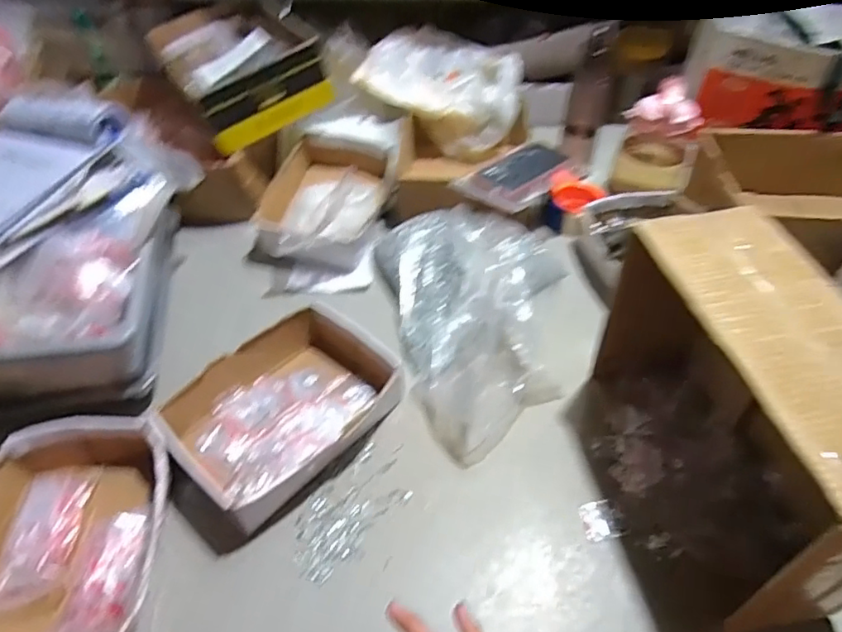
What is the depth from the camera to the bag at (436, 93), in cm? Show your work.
Opposite edges: (383, 38), (507, 136)
Physical span across the view ≈ 29.8 cm
Apparent span = √((507 − 383)² + (136 − 38)²) = 158 px
Focal length ≈ 560 px
Distance = focal length × physical span / apparent span = 560 × 29.8 / 158 = 105.6 cm
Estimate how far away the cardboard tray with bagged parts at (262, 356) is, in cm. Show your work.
Opposite edges: (209, 531), (397, 361)
Physical span across the view ≈ 29.2 cm
Apparent span = √((397 − 209)² + (531 − 361)²) = 253 px
Distance = focal length × physical span / apparent span = 560 × 29.2 / 253 = 64.6 cm
